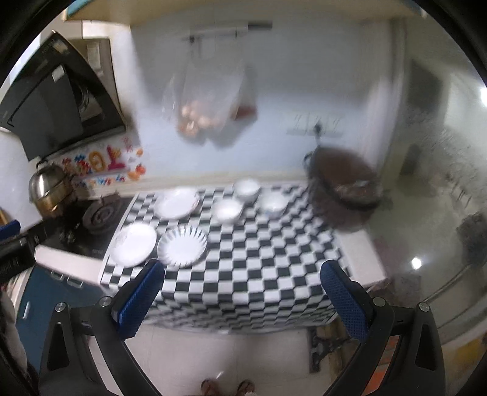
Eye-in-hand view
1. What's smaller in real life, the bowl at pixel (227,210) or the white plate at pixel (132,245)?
the bowl
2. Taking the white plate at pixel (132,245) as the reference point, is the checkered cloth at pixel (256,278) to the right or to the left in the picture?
right
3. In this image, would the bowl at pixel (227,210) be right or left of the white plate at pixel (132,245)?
right
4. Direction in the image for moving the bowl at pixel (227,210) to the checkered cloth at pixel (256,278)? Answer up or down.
down
